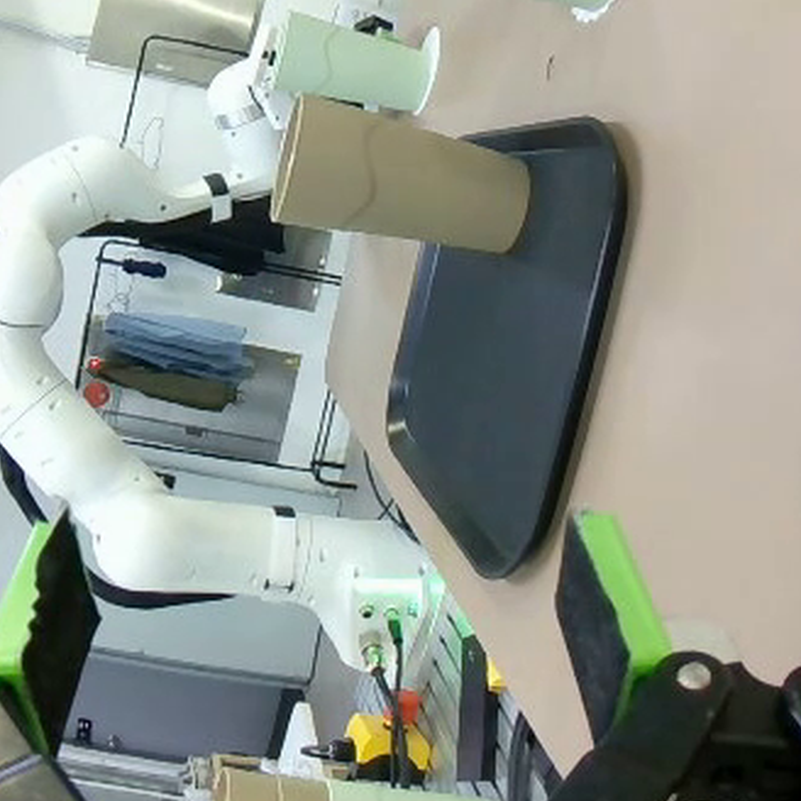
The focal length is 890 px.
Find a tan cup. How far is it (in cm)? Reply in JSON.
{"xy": [357, 169], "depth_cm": 53.1}
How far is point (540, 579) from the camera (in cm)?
43.8
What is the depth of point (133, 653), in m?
4.331
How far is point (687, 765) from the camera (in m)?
0.076
